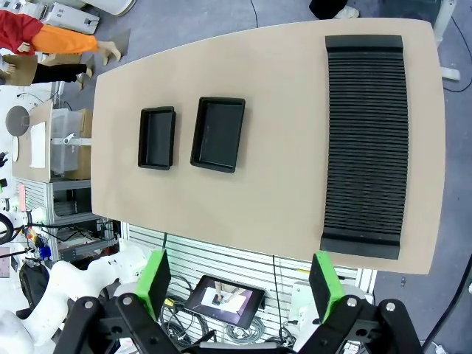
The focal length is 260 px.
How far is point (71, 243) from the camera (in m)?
2.01
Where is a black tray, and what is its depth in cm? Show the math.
Pixel: (218, 125)
Opposite edges: (212, 169), (222, 98)
Apparent size = sqrt((222 - 212)**2 + (169 - 98)**2) = 72 px
Real size ~ 18.8 cm
Distance from the camera = focal length * real size / apparent size = 260 * 18.8 / 72 = 67.9 cm
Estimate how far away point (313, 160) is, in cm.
59.3
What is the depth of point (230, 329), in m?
0.88
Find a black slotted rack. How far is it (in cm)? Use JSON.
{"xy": [367, 160], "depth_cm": 51.6}
